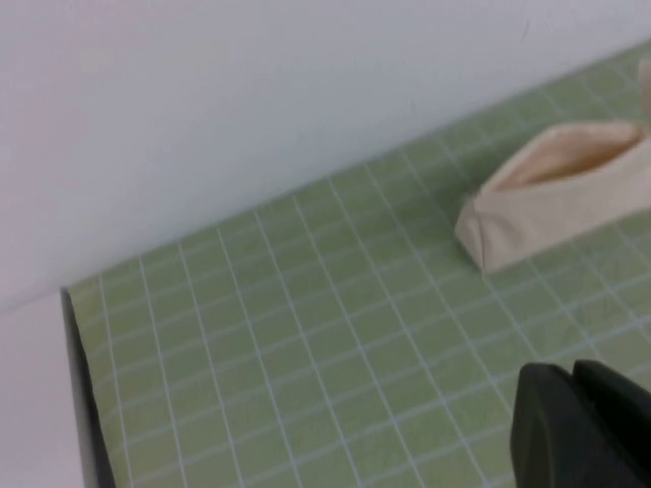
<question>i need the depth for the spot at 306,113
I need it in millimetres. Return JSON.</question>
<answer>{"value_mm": 682}</answer>
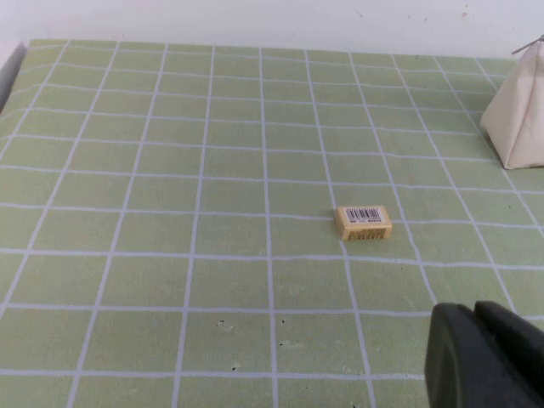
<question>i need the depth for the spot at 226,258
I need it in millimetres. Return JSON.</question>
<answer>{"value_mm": 319}</answer>
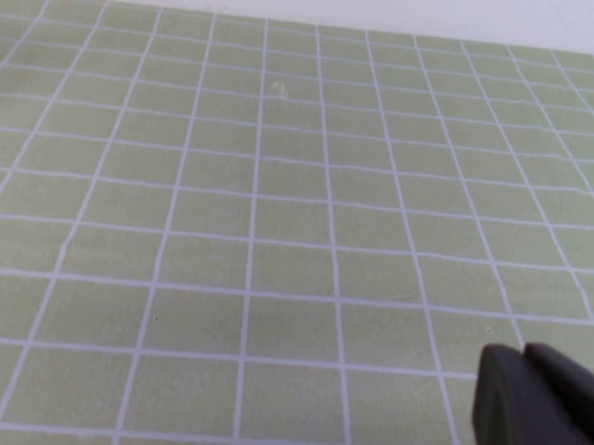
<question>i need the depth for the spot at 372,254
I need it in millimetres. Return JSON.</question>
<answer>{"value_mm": 360}</answer>
